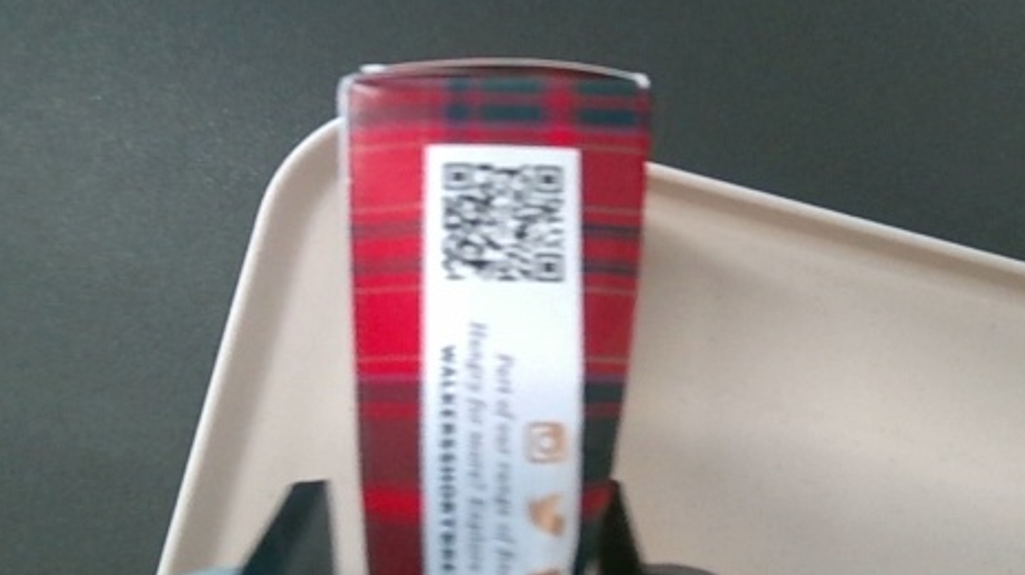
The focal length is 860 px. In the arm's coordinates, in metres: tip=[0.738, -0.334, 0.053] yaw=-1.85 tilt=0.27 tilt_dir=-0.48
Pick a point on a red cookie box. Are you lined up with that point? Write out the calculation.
Red cookie box: at (499, 403)
Where the gripper would land: (447, 511)
Gap right in the picture ≈ 0.007 m
Gap up in the picture ≈ 0.026 m
Picture right, in the arm's axes = (cos(yaw), sin(yaw)) = (cos(-1.85), sin(-1.85)) = (-0.276, -0.961)
Picture up, in the arm's axes = (-sin(yaw), cos(yaw)) = (0.961, -0.276)
Move = gap right × picture right + gap up × picture up = 0.007 × (-0.276, -0.961) + 0.026 × (0.961, -0.276) = (0.023, -0.014) m
New position = tip + move = (0.738, -0.334) + (0.023, -0.014) = (0.761, -0.348) m
Length of the move = √(0.023² + (-0.014)²) = 0.027 m
Lined up (within 0.02 m)? 0.027 ≥ 0.02, so no
